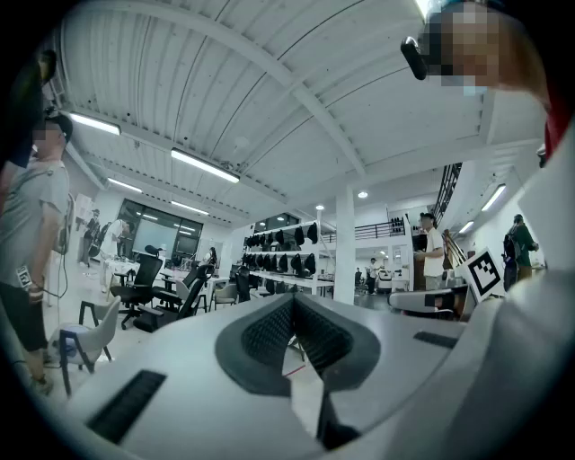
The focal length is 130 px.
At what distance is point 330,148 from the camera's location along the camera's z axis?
1.837 m

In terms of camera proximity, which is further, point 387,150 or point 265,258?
point 265,258

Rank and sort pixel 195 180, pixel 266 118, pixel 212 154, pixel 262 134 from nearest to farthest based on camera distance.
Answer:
pixel 266 118, pixel 262 134, pixel 212 154, pixel 195 180

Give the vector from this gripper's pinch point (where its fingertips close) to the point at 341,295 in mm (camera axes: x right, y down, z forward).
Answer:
(746, 932, 1689)

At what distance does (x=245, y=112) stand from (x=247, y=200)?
2584 millimetres

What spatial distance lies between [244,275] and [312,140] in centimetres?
231.1

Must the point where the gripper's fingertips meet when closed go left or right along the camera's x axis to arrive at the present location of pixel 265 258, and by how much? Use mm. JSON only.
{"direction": "left", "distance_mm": 462}

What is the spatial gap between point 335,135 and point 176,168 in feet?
10.735

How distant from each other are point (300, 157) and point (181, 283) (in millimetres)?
2702

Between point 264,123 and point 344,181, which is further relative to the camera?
point 344,181

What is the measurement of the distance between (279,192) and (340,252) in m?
1.994

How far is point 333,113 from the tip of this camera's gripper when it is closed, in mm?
1906

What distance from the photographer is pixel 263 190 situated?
2.933m

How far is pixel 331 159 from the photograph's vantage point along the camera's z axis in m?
2.045

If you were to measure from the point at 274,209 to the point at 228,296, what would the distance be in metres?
2.464

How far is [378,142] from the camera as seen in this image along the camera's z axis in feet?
5.028

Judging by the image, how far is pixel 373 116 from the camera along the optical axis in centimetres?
120.3

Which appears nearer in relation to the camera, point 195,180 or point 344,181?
point 344,181

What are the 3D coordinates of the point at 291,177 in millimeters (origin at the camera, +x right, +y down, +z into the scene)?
(23, -1018, 2612)

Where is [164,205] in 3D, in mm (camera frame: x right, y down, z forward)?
(-4352, -795, 3674)

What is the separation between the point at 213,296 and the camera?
225.3 cm

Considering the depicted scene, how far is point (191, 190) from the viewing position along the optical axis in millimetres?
3305

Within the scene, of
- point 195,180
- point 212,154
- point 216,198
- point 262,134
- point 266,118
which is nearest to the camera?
point 266,118

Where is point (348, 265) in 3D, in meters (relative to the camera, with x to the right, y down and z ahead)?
(0.858, 0.556, 1.886)

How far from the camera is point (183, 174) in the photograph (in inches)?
103.09

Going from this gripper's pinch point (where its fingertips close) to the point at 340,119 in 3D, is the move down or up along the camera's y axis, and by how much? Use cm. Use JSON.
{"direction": "up", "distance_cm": 138.7}

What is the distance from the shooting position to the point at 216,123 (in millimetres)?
1490
